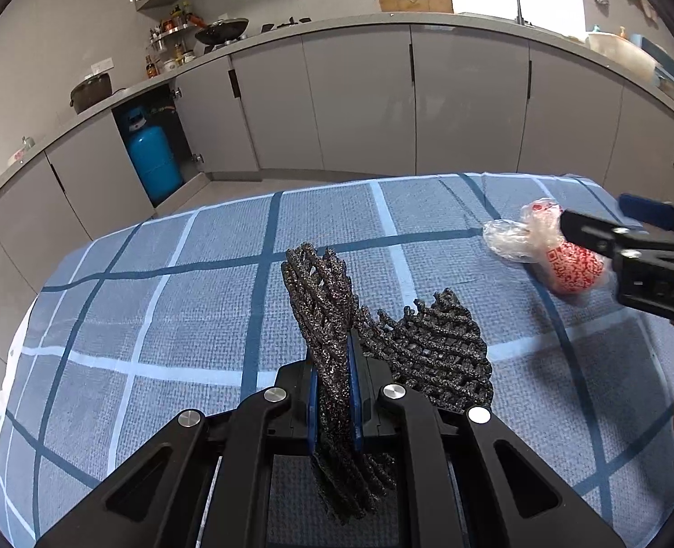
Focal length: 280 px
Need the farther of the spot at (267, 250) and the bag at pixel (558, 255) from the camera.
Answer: the spot at (267, 250)
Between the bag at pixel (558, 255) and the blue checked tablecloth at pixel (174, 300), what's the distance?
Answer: 29.5 cm
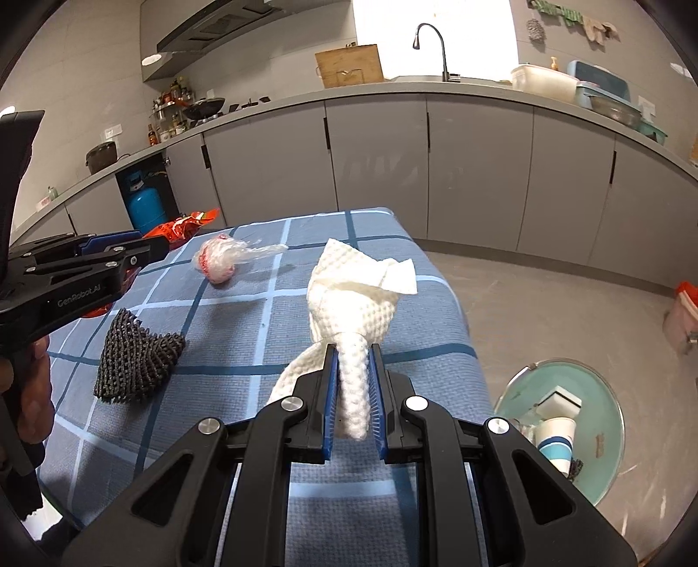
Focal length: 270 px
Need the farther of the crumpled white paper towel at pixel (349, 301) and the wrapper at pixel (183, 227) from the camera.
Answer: the wrapper
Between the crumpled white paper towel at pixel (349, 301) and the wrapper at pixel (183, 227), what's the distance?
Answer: 15.6 cm
